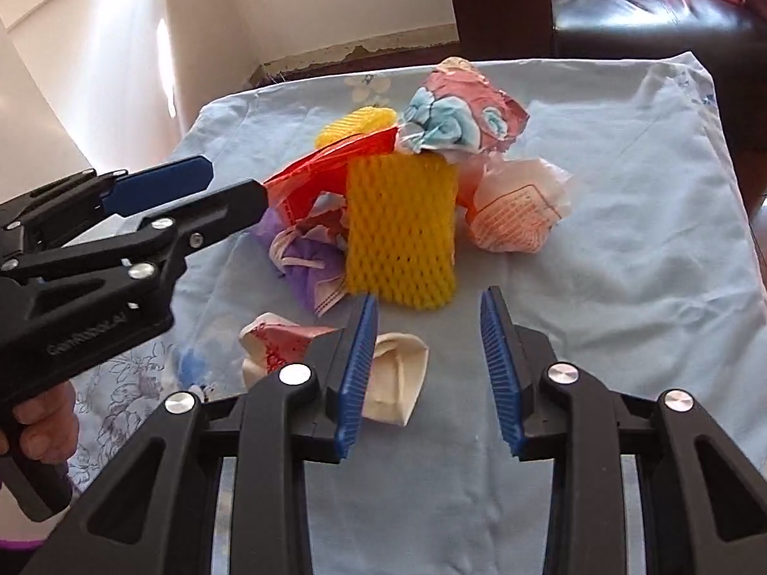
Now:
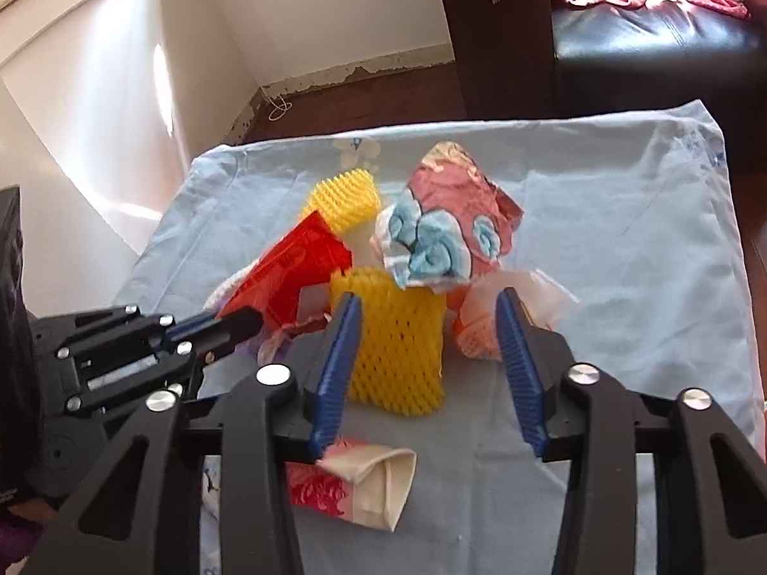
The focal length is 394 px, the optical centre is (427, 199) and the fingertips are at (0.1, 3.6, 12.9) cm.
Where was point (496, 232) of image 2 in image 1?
[503, 119]
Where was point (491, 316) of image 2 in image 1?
[503, 198]
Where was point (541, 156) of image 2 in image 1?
[543, 89]
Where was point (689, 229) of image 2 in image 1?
[685, 149]
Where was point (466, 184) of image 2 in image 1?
[476, 84]
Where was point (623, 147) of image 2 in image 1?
[620, 83]
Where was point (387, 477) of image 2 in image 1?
[399, 369]
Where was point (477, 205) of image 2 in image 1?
[486, 99]
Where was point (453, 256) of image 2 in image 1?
[464, 127]
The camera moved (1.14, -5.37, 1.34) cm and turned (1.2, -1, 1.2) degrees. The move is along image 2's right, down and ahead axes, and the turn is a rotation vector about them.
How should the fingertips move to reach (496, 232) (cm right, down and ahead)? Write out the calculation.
Same point in image 1: (503, 119)
Lens distortion: small
With the camera's turn undone = (503, 119) rotated by (-1.2, 1, -1.2) degrees = (508, 126)
Disparity in y = 126 − 232 = -106 px
Pixels from centre = 126 − 199 = -73 px
Depth = (focal length × move down − pixels from centre × move ahead) / disparity = (394 × (-5.37) − (-73) × 1.34) / (-106) = (-2115.78 − (-97.82)) / (-106) = -2017.96 / (-106) = 19.0 cm
Right of the camera = (x − centre x) × depth / focal length = (496 − 427) × 19.0 / 394 = 3.3 cm
Down from the camera = (y − centre y) × depth / focal length = (232 − 199) × 19.0 / 394 = 1.6 cm
From the fingertips = (right, down, depth) − fingertips = (3.3, 1.6, 19.0) − (0.1, 3.6, 12.9) = (3.2, -2.0, 6.1) cm
Between the fingers? no
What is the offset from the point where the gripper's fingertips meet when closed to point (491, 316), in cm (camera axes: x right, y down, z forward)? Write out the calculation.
Same point in image 1: (503, 198)
Lens distortion: small
With the camera's turn undone = (503, 198) rotated by (-1.2, 1, -1.2) degrees = (510, 205)
Disparity in y = 205 − 316 = -111 px
Pixels from centre = 205 − 199 = 6 px
Depth = (focal length × move down − pixels from centre × move ahead) / disparity = (394 × (-5.37) − 6 × 1.34) / (-111) = (-2115.78 − 8.04) / (-111) = -2123.82 / (-111) = 19.1 cm
Right of the camera ≈ 3.2 cm
Down from the camera ≈ 5.9 cm
From the fingertips = (right, down, depth) − fingertips = (3.2, 5.9, 19.1) − (0.1, 3.6, 12.9) = (3.1, 2.3, 6.2) cm
Between the fingers? no
